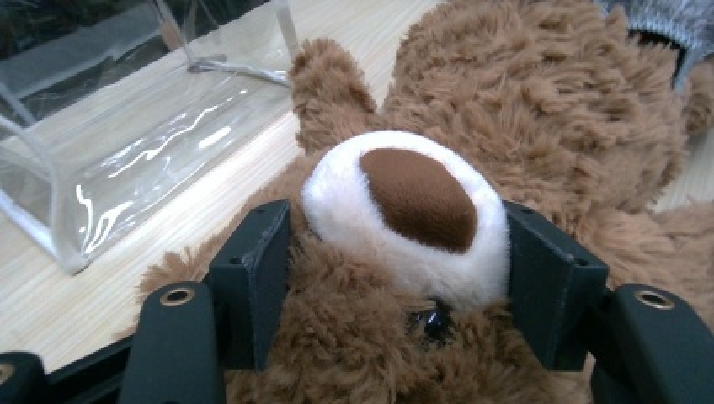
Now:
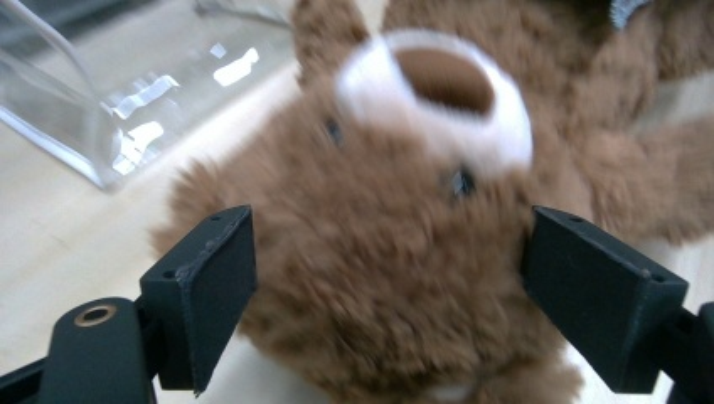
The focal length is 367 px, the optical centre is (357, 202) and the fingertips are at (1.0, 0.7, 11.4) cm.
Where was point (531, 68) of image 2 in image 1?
[533, 148]
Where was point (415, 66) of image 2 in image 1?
[385, 180]
